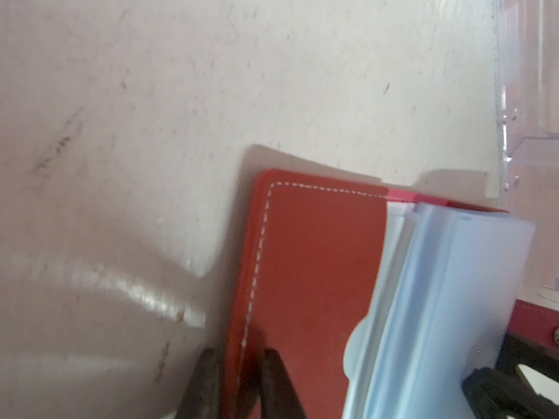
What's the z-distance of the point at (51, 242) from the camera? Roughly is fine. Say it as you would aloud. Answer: sixty-six millimetres
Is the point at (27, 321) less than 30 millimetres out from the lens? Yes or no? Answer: no
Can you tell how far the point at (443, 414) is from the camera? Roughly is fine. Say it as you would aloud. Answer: one hundred fifty-nine millimetres
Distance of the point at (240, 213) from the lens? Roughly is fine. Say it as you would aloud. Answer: ninety-two millimetres
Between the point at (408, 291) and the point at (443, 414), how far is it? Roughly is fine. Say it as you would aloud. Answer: fifty-five millimetres
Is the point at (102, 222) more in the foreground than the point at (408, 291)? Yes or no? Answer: yes
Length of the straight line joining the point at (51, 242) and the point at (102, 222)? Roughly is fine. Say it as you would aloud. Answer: ten millimetres
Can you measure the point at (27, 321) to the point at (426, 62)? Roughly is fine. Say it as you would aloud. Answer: one hundred thirty millimetres
